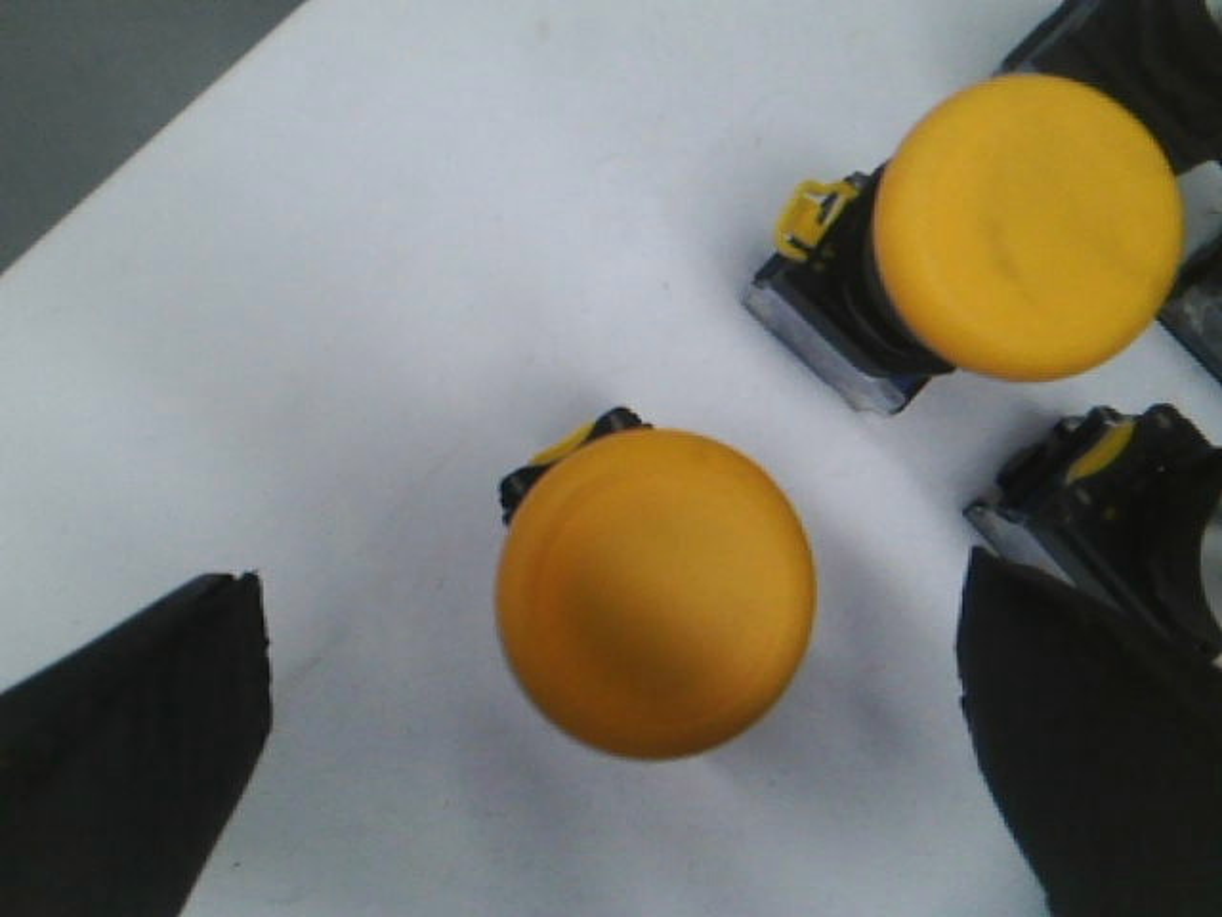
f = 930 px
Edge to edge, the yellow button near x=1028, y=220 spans 1.5 inches.
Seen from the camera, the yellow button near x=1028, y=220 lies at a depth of 4.6 inches.
